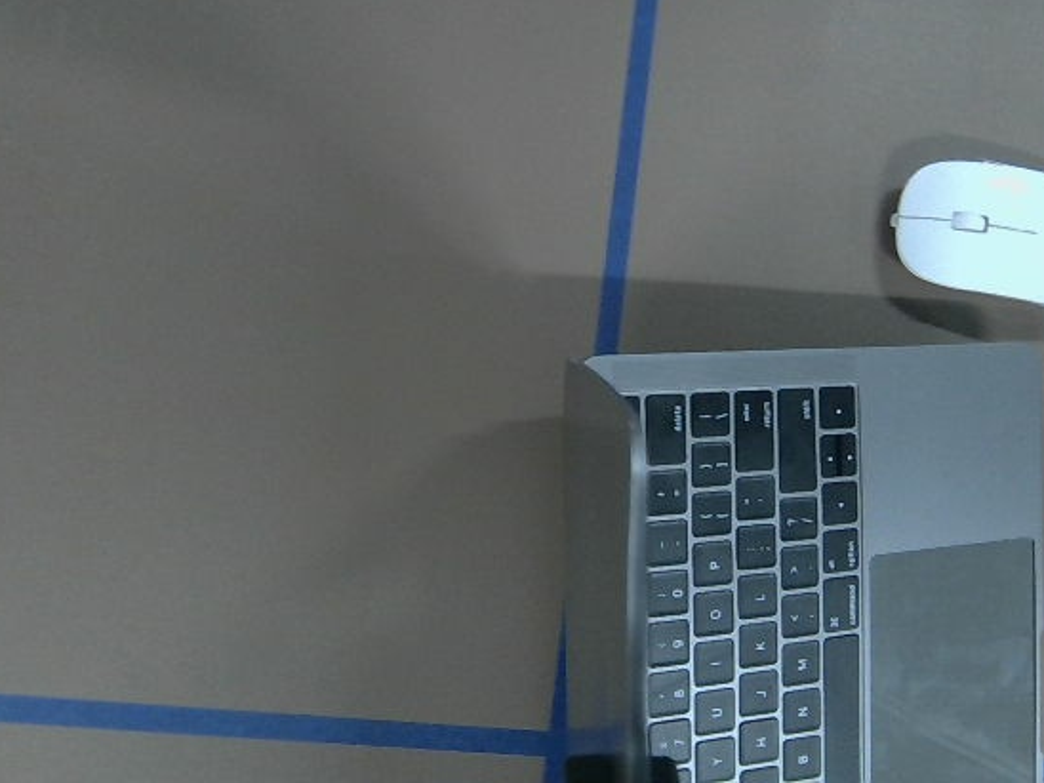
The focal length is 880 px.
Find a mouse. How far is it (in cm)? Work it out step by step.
Pixel: (997, 229)
Edges: (996, 294), (1019, 168)
Apparent size = √((1019 - 996)² + (294 - 168)²) = 128 px
Real size ≈ 5.7 cm
Distance = focal length × real size / apparent size = 880 × 5.7 / 128 = 39.2 cm
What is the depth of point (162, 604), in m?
0.332
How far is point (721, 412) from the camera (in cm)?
30.9
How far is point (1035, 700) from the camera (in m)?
0.339
